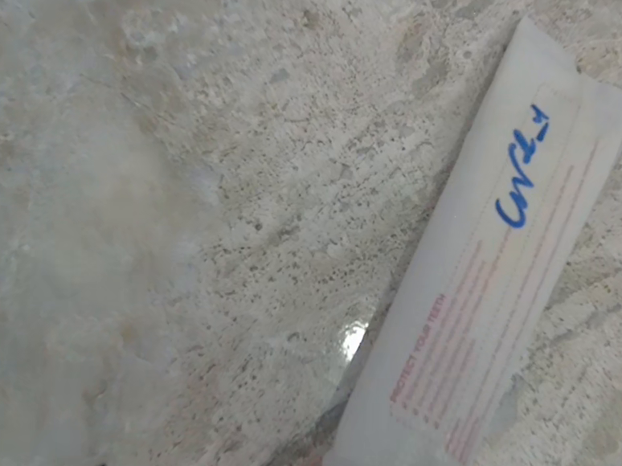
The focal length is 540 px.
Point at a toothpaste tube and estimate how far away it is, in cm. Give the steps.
Pixel: (495, 277)
Opposite edges: (394, 299), (521, 358)
Span in pixels = √((521 - 394)² + (358 - 299)²) = 140 px
True span ≈ 3.4 cm
Distance = focal length · true span / span in pixels = 540 · 3.4 / 140 = 13.1 cm
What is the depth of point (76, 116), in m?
0.147
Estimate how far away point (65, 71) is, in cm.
14.9
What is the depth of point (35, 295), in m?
0.137
